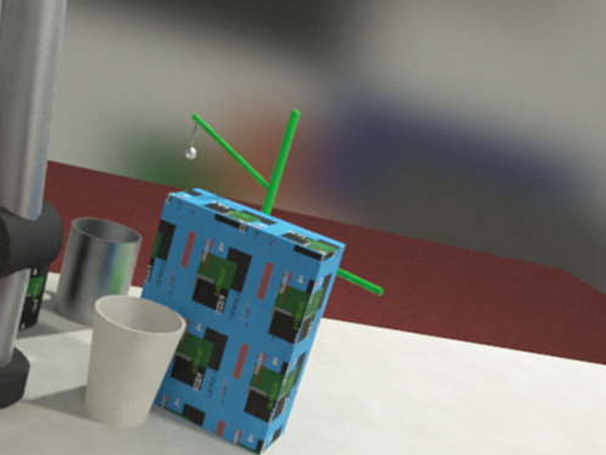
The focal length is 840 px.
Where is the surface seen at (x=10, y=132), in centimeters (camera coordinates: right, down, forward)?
(-24.8, -8.0, 69.9)

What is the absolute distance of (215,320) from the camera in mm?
820

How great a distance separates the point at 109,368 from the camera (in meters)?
0.769

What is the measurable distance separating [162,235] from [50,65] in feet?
0.676

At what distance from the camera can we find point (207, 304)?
2.695ft

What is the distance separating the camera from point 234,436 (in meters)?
0.828

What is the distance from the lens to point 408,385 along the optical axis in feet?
3.695

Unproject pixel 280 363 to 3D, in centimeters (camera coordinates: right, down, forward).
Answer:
(-2.2, 13.0, 80.2)

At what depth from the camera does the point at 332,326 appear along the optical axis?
1.264 metres

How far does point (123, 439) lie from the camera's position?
77.2cm

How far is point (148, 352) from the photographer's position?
2.508 feet

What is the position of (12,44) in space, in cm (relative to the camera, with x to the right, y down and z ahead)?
(-24.0, -15.2, 68.6)

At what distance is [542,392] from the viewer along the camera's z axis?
126.3cm
